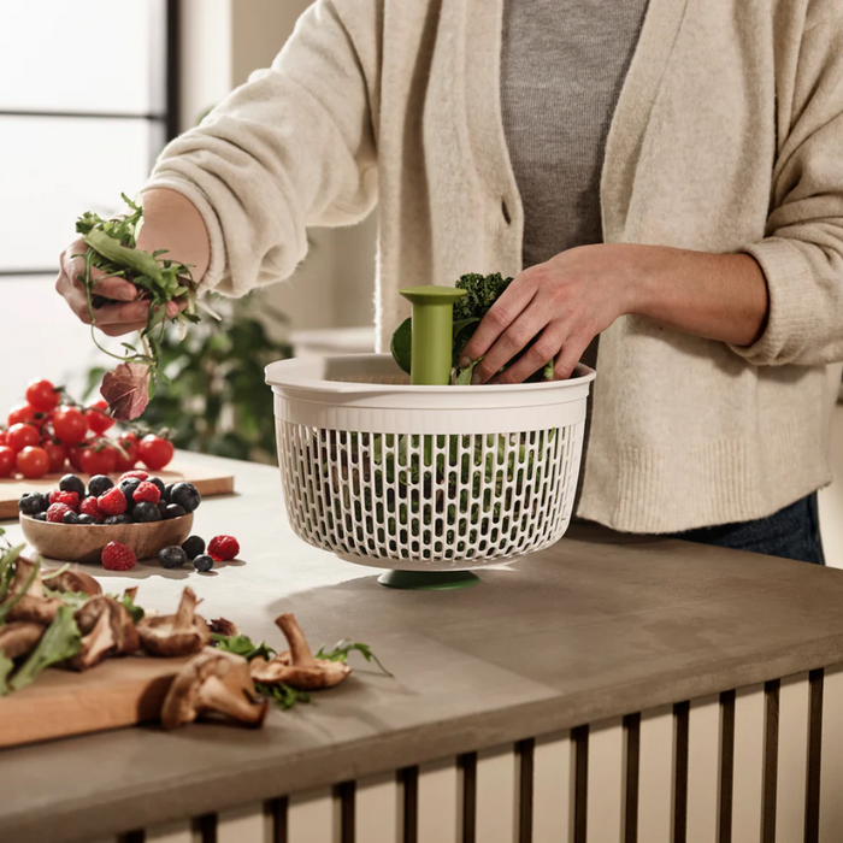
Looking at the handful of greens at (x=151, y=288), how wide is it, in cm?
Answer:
Approx. 9.3 cm.
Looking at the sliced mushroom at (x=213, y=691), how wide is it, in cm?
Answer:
Approx. 5.4 cm.
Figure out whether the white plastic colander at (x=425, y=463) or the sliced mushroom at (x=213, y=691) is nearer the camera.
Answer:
The sliced mushroom.
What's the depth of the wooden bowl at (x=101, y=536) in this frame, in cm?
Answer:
Approx. 145.8 cm.
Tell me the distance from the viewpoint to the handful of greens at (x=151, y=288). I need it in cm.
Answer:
Approx. 140.3 cm.
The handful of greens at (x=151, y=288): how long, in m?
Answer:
Approx. 0.170 m.
